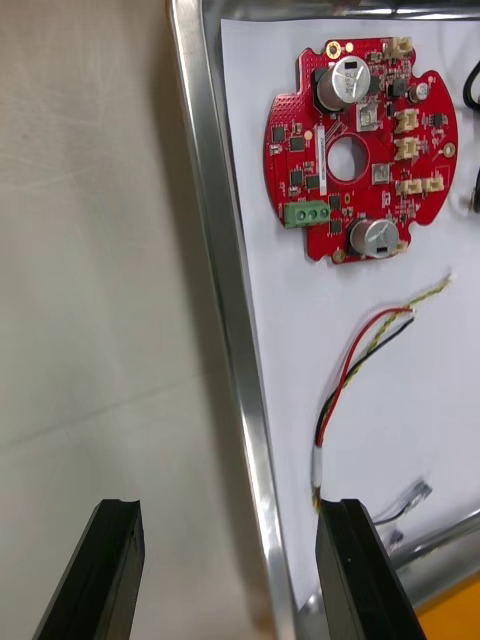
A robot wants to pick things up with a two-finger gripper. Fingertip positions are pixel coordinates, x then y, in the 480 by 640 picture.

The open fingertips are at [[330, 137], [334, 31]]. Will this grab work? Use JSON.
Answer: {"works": true}

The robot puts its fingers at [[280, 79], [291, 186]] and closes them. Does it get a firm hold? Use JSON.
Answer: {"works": false, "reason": "misses"}

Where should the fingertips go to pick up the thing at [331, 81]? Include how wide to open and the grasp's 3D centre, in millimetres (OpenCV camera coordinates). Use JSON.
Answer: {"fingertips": [[320, 31], [351, 137]], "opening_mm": 43, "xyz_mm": [45, -99, 166]}

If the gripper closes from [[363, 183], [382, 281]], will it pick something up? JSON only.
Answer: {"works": true}

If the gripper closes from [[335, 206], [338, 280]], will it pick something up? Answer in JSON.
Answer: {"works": false, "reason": "slips"}

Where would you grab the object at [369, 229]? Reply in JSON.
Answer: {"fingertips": [[360, 278], [373, 192]]}

